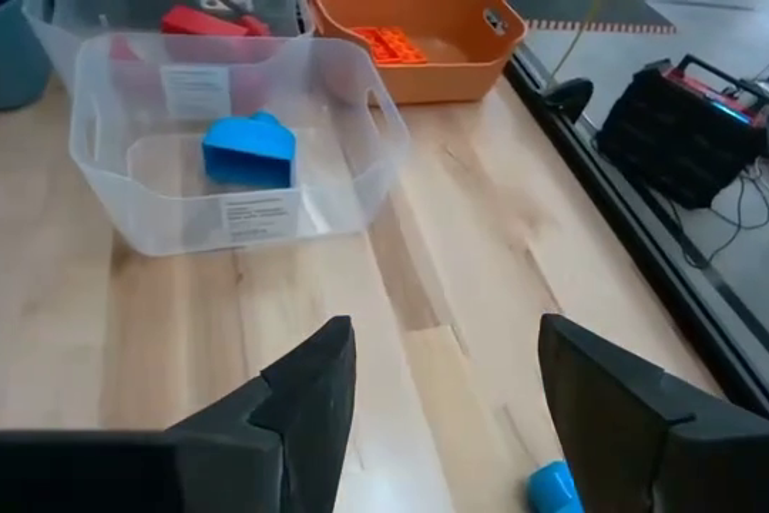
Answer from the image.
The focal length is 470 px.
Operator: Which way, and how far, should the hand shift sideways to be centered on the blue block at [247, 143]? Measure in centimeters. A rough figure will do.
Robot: left: 12
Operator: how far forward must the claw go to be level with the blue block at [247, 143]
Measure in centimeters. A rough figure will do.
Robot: 25
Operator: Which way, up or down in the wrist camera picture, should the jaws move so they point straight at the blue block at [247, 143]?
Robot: up
